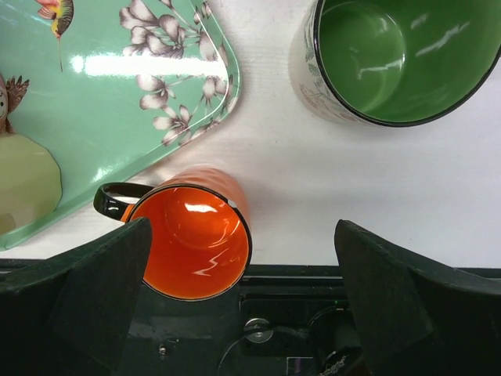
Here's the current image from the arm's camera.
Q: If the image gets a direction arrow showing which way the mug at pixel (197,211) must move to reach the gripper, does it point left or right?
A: Right
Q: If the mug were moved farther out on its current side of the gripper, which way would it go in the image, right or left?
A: Left
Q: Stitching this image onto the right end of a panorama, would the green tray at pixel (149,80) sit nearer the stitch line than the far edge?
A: Yes
